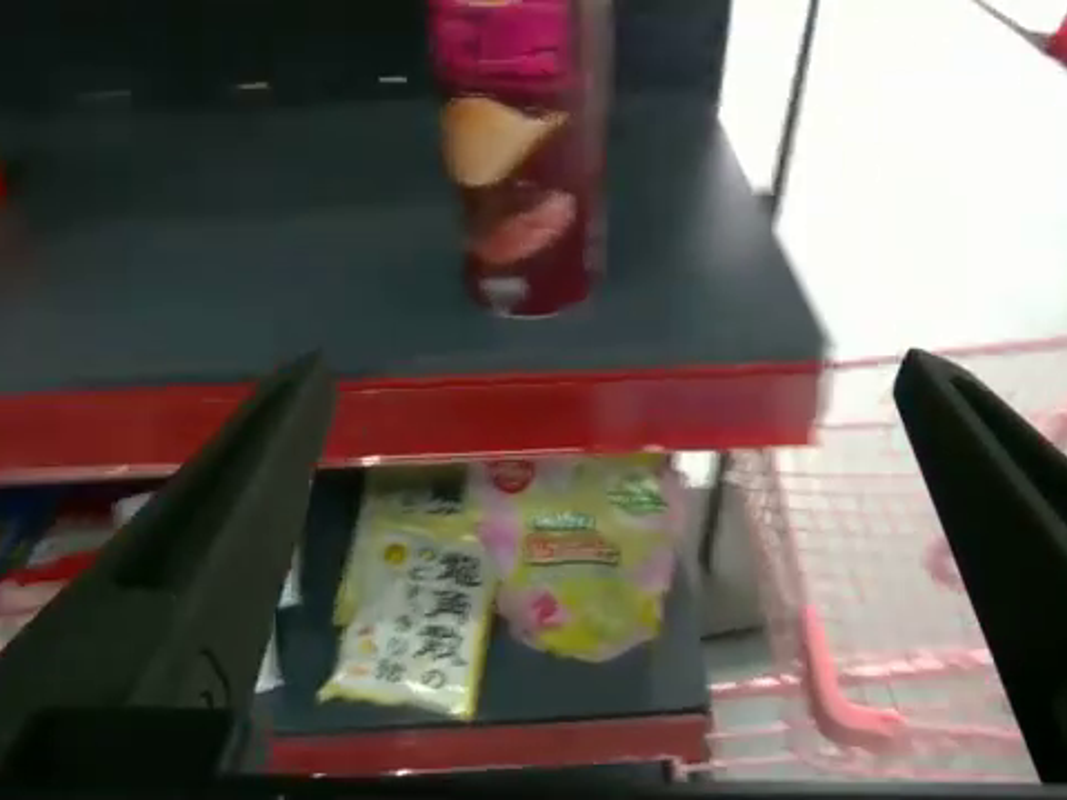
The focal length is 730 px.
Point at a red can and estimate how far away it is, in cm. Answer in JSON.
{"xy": [521, 47], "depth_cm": 24.2}
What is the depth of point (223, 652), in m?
0.083
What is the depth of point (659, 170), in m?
0.413
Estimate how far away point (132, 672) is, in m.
0.067
